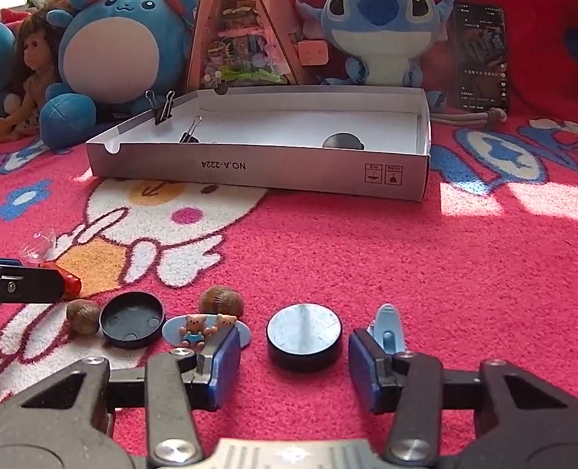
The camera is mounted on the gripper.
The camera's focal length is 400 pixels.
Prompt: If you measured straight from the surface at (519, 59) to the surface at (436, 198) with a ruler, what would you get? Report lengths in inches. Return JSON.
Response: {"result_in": 13.6}

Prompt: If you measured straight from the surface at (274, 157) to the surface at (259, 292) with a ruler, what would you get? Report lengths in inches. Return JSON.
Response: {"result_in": 4.6}

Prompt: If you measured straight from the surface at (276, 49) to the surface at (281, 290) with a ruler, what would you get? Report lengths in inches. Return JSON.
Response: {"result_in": 14.3}

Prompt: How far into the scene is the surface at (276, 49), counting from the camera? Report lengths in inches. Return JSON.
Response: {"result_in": 18.2}

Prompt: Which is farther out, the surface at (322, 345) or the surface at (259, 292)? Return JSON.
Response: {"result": "surface at (259, 292)"}

